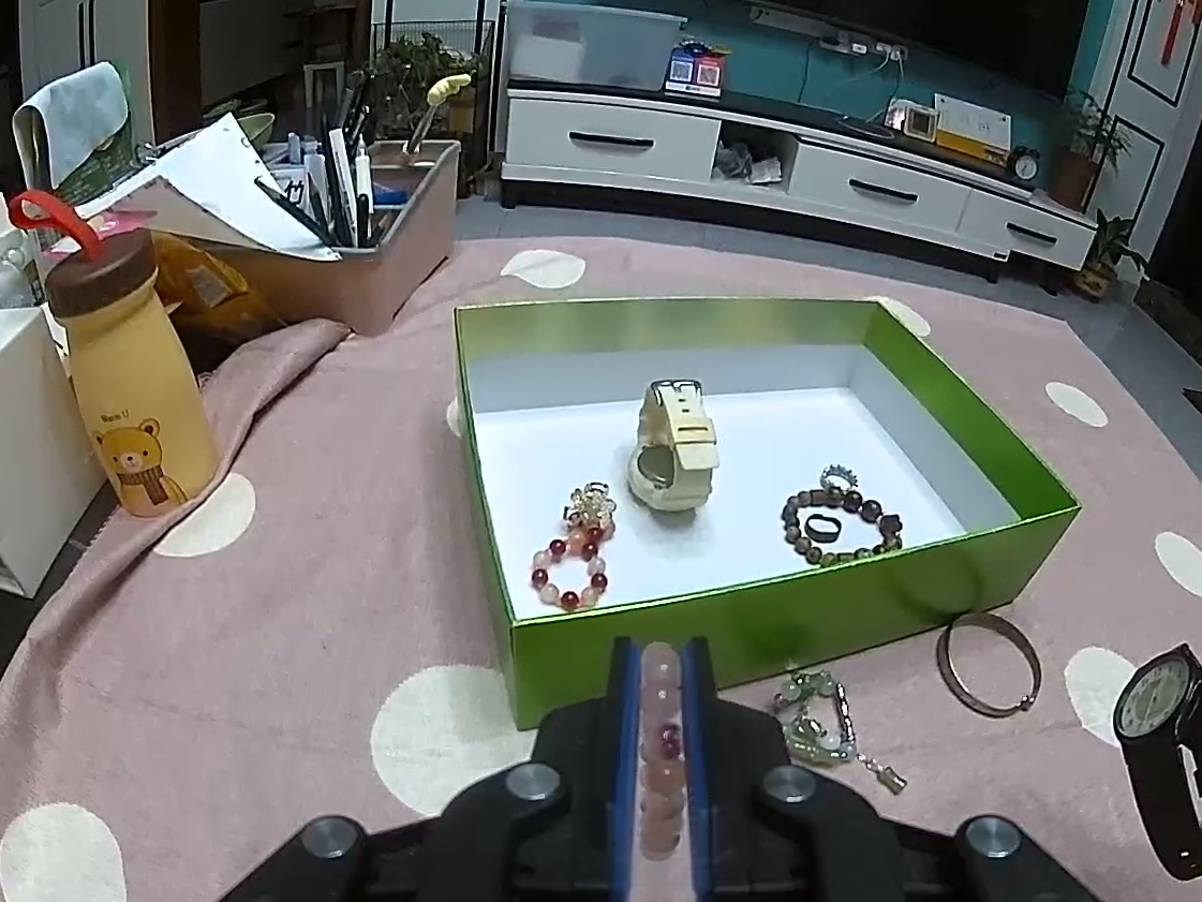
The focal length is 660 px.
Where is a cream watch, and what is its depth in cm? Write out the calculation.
Position in the image: (677, 433)
Edge pixels: (663, 510), (690, 380)
Size in the image = √((690 − 663)² + (510 − 380)²) = 133 px
Actual size ≈ 6.5 cm
Depth = focal length × actual size / size in the image = 660 × 6.5 / 133 = 32.3 cm
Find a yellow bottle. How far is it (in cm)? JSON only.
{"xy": [141, 404], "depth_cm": 24.6}
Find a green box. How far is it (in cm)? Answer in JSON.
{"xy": [528, 351], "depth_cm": 35.8}
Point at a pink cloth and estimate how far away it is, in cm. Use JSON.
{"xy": [206, 699], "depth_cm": 21.7}
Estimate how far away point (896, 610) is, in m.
0.271
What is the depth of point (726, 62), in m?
1.790
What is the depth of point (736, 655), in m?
0.248
